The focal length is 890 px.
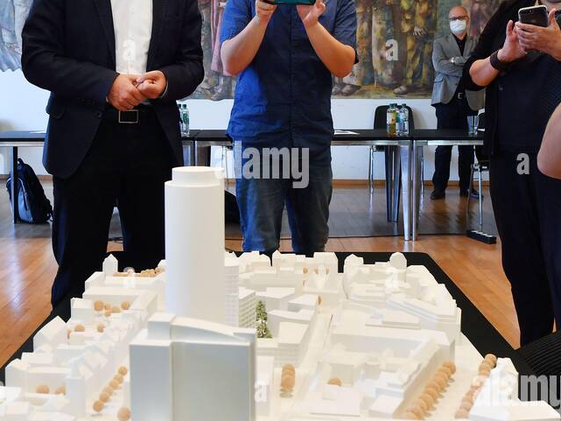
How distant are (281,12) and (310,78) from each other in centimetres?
29

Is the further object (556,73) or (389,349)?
(556,73)

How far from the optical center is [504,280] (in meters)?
5.79

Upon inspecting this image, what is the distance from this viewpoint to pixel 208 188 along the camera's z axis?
1.53m

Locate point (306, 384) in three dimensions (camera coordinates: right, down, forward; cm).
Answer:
(5, 33, 168)

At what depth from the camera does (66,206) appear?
307 cm

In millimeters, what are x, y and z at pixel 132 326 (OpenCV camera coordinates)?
(-317, 250, 1897)

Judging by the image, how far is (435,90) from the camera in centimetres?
982

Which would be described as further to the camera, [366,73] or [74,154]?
[366,73]

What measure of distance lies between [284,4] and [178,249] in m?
2.01

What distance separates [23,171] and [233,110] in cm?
486

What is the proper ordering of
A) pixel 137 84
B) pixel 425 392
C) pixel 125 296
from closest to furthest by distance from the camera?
pixel 425 392 → pixel 125 296 → pixel 137 84

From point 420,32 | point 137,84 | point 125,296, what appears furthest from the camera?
point 420,32

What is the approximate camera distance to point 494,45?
3382 millimetres

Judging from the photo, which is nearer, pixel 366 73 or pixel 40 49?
pixel 40 49

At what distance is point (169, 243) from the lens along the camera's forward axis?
1535mm

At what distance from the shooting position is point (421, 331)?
1.91 m

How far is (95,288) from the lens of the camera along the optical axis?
7.33ft

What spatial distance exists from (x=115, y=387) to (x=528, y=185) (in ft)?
6.46

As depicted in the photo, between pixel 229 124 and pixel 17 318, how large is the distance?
2.04 metres

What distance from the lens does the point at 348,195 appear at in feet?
32.4

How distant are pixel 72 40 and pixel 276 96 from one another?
2.76ft

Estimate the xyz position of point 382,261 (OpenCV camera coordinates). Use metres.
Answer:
(0.33, 0.16, 2.88)
